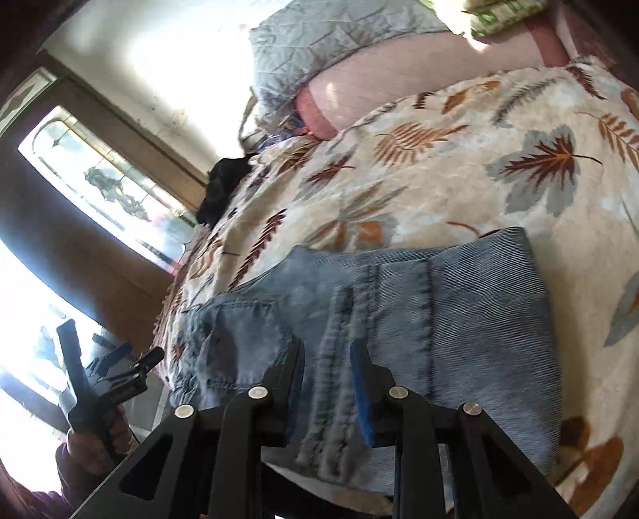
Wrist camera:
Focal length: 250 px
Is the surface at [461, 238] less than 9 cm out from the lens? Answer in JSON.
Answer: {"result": false}
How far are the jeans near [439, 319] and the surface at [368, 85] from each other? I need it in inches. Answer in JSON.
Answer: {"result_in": 23.8}
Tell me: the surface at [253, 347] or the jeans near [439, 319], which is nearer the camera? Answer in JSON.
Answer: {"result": "jeans near [439, 319]"}
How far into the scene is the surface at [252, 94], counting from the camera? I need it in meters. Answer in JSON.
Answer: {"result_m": 0.683}
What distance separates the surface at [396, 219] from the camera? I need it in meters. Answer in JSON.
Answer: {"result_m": 0.264}
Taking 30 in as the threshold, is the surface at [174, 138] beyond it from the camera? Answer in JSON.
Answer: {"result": true}
